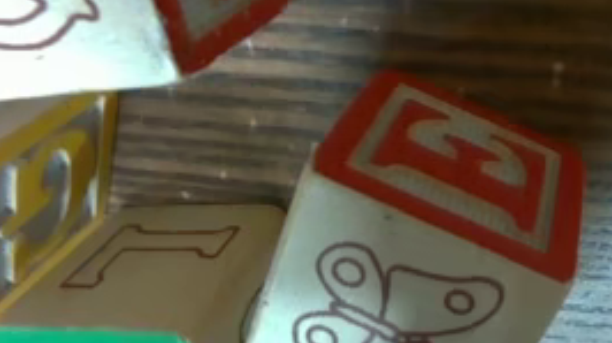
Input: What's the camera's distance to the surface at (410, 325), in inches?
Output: 3.1 inches
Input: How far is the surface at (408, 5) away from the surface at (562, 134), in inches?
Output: 1.0 inches
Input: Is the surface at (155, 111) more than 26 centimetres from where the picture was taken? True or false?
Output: false
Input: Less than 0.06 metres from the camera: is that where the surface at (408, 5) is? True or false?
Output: false
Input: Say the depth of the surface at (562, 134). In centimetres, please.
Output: 9.4 centimetres
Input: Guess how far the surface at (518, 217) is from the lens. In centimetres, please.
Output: 7.9 centimetres
